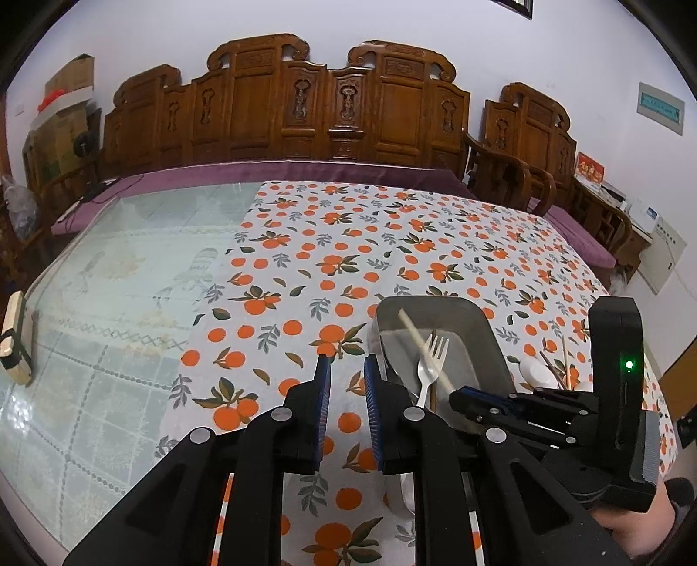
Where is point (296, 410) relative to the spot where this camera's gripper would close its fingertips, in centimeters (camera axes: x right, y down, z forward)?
(-1.8, 0.5, -4.5)

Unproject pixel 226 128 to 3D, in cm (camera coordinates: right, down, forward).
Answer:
(-59.6, -82.2, 102.6)

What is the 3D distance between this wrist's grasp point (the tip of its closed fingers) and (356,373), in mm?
139

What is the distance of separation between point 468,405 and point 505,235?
483mm

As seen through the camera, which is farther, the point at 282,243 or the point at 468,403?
the point at 282,243

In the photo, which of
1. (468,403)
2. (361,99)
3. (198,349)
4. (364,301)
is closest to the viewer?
(468,403)

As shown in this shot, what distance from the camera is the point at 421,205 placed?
1.867ft

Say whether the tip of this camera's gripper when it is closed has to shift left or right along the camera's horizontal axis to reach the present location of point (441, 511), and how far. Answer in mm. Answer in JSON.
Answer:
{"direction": "right", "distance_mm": 21}

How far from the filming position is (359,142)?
3.604ft

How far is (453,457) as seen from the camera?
5.8 centimetres

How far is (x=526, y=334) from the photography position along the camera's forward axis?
316 millimetres

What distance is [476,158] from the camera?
98.6cm

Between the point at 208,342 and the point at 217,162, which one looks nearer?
the point at 208,342

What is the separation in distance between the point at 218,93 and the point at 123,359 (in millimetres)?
1331

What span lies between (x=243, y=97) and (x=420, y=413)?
1.424 m

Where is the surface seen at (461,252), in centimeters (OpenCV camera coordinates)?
(20.3, -7.8, 44.3)

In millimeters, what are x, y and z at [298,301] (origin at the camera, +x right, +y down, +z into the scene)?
(-61, 6, 326)

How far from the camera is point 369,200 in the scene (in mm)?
555

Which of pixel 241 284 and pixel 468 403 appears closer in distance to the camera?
pixel 468 403

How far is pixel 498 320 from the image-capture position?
0.331 meters

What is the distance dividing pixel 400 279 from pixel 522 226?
1.542 feet

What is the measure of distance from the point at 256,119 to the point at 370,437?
1.339 metres

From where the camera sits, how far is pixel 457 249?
1.467ft

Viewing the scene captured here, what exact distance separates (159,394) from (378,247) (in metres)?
0.372

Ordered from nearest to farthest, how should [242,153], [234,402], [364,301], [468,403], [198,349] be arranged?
[468,403], [234,402], [198,349], [364,301], [242,153]

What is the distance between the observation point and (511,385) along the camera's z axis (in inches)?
7.97

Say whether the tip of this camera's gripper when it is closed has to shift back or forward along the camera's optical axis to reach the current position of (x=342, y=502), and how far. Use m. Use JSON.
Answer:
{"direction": "forward", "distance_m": 0.039}
